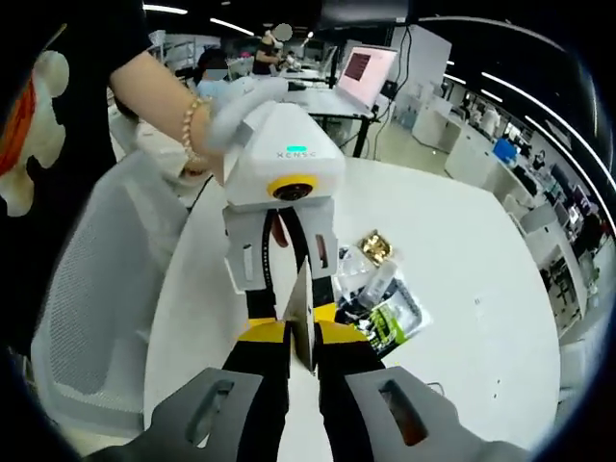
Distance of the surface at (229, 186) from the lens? 11.2 centimeters
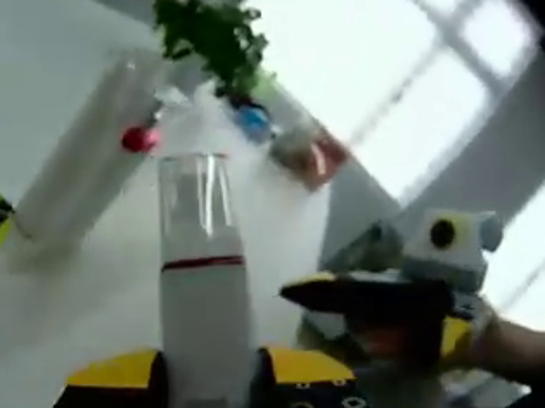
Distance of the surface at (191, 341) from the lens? 10.1 centimeters
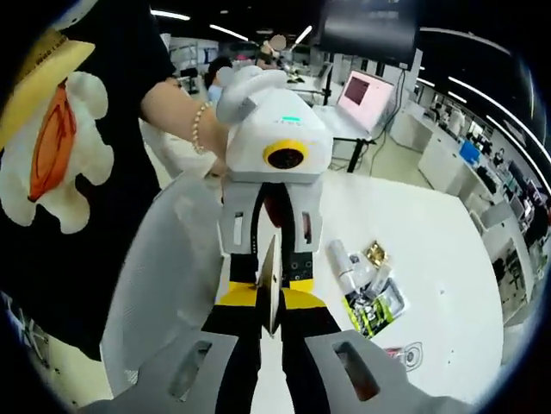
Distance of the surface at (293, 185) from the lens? 15.5 centimeters
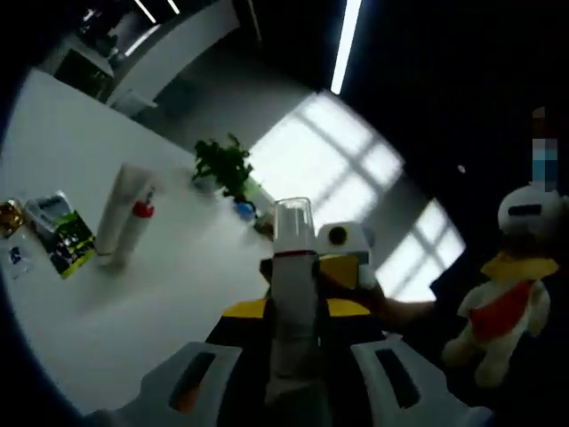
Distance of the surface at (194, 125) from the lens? 250.4 centimeters
